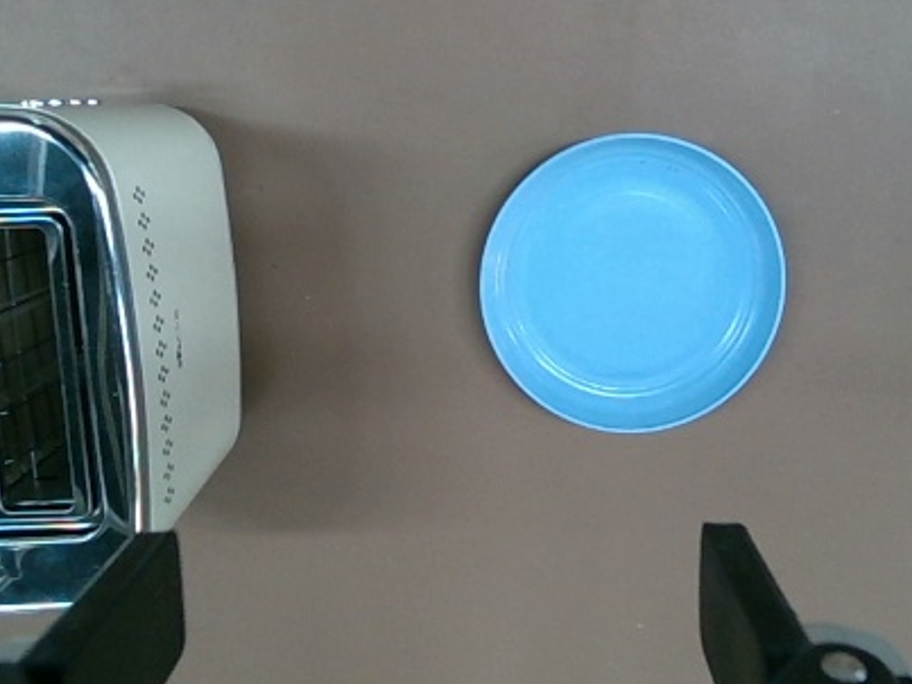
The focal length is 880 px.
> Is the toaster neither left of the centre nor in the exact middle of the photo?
No.
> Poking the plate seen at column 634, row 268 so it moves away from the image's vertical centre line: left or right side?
Left.
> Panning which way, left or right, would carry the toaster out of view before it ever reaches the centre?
Right.
